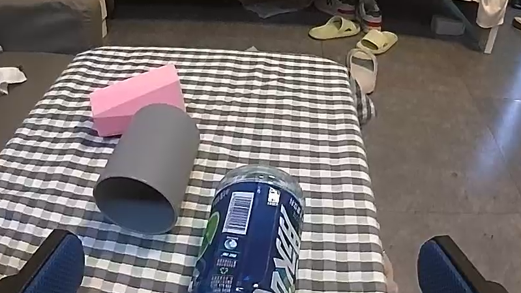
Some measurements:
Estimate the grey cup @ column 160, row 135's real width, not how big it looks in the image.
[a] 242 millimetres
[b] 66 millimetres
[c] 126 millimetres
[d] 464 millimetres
b
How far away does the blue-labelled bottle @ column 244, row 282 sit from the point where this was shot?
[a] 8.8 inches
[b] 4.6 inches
a
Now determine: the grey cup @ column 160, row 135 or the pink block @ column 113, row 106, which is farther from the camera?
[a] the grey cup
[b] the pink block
b
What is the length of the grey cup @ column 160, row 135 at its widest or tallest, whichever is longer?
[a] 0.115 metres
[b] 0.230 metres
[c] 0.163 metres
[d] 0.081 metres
a
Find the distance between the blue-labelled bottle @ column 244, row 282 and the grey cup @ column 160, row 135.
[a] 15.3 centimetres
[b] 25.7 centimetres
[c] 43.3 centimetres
a
